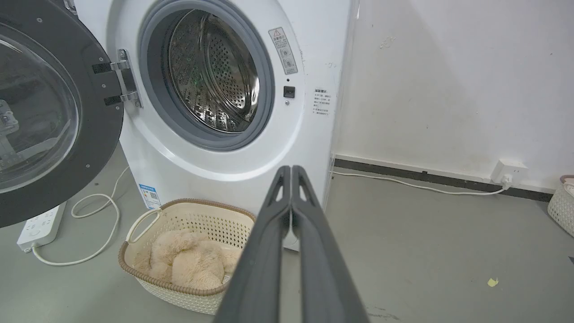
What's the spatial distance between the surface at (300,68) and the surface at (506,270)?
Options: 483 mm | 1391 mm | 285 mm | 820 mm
820 mm
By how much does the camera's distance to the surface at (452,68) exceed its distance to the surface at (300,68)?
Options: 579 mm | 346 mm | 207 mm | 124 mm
346 mm
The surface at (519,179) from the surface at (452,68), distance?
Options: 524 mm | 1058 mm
524 mm
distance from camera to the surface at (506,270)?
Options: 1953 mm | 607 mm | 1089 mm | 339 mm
607 mm
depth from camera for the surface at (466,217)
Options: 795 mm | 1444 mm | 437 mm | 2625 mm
795 mm
